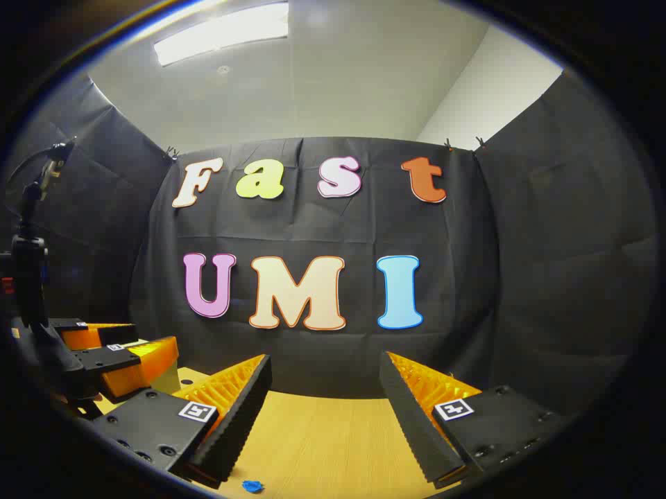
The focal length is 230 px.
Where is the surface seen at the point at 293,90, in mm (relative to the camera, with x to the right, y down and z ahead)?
(-109, -513, 463)

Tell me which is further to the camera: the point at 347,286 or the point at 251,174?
the point at 251,174

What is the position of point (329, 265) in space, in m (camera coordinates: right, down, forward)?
(-0.003, 0.017, 0.217)

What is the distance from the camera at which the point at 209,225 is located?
0.240m

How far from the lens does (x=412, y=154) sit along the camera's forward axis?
0.823 ft

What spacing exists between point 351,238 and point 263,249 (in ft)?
0.304

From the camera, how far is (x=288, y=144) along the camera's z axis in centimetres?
26.7

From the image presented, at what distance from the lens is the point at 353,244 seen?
22.3cm

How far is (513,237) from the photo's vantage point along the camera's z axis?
18.0cm

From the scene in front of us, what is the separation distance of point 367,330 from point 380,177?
0.190m

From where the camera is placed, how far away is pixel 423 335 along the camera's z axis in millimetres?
188

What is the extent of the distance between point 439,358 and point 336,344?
111 millimetres

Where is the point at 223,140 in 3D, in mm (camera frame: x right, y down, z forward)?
(-437, -502, 707)

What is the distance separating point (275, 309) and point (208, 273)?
0.312 feet

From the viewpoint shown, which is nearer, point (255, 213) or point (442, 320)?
point (442, 320)

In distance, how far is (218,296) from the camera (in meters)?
0.216

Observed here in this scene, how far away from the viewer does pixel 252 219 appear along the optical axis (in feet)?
0.777

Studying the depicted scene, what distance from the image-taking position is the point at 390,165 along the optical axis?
247 millimetres

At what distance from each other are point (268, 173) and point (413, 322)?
0.827ft

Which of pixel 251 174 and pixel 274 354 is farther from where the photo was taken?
pixel 251 174

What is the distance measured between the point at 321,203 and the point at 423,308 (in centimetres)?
16.4
